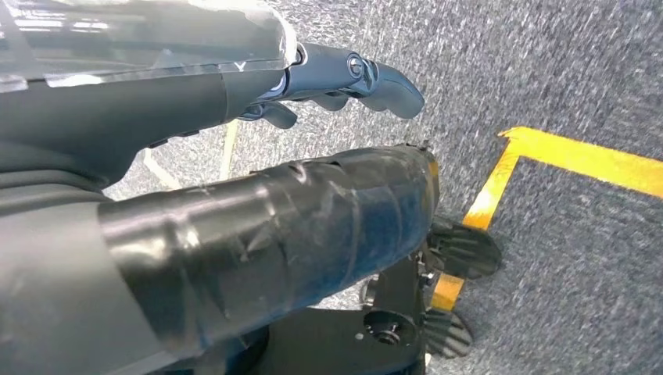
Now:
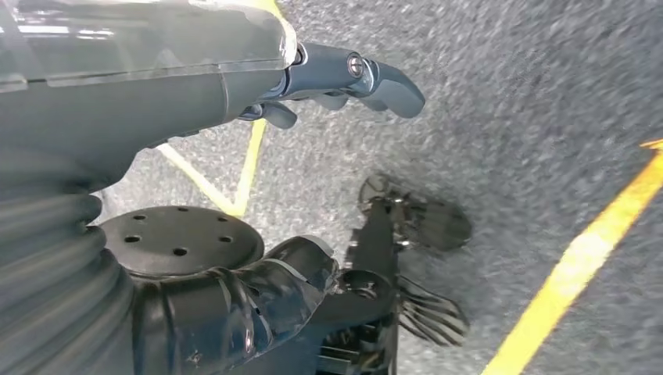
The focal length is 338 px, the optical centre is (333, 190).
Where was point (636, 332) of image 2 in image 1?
out of view
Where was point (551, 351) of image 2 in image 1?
out of view
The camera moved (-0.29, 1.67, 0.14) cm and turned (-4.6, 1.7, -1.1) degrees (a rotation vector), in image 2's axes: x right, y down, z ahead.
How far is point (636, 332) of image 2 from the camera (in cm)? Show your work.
In image 1: out of view, so can't triangulate
Estimated depth ≈ 21.2 cm
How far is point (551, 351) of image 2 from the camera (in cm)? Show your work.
In image 1: out of view, so can't triangulate
Estimated depth ≈ 24.8 cm
